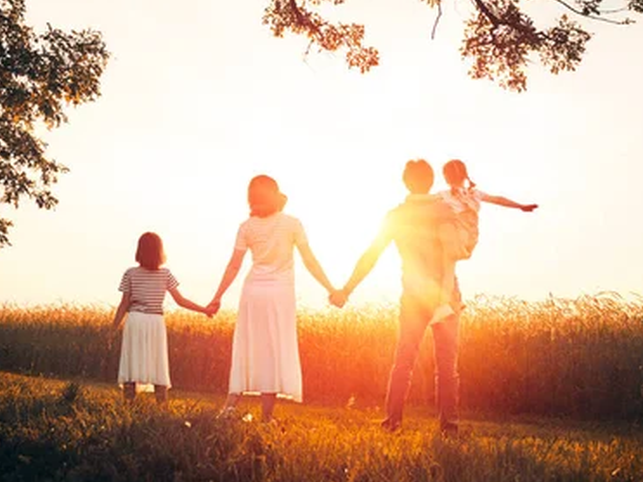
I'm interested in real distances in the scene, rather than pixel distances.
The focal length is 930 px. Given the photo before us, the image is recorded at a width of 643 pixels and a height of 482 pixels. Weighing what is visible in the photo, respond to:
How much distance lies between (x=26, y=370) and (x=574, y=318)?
13.0 m

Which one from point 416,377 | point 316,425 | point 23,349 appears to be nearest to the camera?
point 316,425

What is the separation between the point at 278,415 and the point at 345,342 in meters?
7.36

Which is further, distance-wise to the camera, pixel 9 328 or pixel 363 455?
pixel 9 328

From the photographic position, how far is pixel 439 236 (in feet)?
37.9

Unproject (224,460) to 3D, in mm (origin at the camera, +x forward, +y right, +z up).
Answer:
(7887, -821, -1851)

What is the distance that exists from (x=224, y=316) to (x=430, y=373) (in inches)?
311

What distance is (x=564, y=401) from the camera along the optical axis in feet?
57.0

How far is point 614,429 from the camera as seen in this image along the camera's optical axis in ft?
50.3

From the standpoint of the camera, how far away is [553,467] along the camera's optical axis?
302 inches

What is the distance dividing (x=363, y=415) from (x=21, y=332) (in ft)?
43.4

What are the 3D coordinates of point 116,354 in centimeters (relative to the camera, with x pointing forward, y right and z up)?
(2302, -507, -281)

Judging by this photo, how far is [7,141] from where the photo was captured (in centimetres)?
2041

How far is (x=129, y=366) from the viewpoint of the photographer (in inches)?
539

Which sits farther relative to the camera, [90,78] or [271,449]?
[90,78]

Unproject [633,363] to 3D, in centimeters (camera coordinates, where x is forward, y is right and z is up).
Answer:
(1702, 565, -221)

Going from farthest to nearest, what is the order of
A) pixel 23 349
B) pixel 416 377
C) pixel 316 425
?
1. pixel 23 349
2. pixel 416 377
3. pixel 316 425

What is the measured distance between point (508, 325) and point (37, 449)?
40.5 feet

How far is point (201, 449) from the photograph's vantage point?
8.05 metres

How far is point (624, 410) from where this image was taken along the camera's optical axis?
16815 mm

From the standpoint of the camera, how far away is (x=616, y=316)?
2029cm

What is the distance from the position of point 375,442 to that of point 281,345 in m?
2.44
